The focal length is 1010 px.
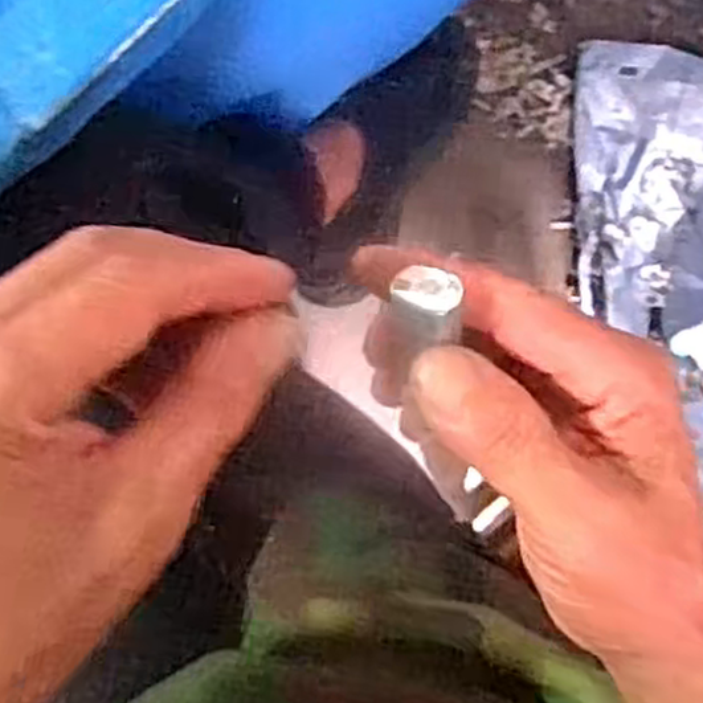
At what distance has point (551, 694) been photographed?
0.394 meters

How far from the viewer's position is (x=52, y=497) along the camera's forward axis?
0.759 ft

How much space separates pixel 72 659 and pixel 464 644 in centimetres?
19.3

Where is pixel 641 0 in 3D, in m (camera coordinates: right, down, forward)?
(0.282, -0.342, 0.957)

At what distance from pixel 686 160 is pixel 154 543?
2.716 ft

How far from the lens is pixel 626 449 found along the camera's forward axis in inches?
11.51

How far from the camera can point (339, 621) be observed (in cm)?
41.6

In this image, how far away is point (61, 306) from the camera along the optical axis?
231 mm

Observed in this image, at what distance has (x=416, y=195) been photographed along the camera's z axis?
99.5 cm

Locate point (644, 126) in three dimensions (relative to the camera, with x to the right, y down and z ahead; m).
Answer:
(0.279, -0.217, 0.952)

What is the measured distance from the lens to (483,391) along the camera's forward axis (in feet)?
0.944

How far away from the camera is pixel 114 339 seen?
236 millimetres

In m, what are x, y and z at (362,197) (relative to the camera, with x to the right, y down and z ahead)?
(0.008, -0.128, 0.820)

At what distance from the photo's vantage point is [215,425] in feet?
0.841
